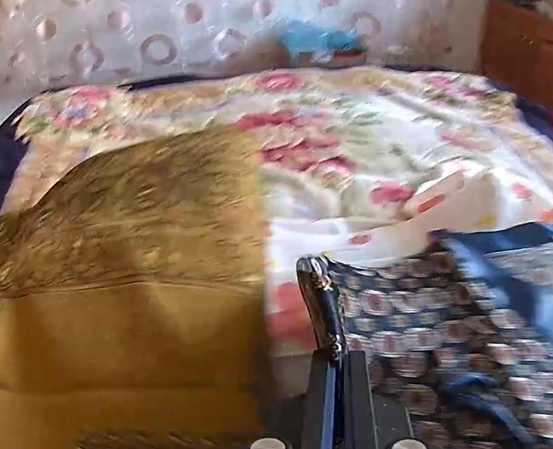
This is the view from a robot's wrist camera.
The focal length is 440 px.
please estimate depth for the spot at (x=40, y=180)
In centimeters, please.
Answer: 77.6 cm
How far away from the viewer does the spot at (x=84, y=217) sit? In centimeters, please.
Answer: 20.9 cm
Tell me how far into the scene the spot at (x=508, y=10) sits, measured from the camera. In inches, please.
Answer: 64.9 in
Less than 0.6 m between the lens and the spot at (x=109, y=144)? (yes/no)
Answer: no
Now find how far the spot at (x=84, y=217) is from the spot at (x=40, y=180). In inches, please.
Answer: 26.9 in
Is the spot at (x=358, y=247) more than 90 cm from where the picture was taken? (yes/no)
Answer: no
